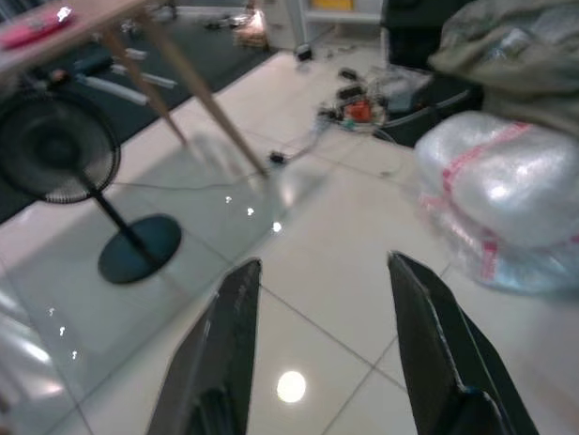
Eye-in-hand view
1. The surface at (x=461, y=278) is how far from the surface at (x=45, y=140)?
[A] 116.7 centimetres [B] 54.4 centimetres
[A]
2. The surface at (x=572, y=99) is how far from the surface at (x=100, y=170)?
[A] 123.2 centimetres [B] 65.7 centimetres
[A]
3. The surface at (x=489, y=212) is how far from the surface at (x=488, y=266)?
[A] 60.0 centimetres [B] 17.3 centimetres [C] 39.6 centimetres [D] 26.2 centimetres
[B]
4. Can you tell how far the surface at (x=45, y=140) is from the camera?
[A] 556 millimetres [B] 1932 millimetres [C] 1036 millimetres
[C]
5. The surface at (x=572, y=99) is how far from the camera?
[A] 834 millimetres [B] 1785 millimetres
[A]
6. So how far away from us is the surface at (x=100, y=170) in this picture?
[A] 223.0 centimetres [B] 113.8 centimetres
[B]
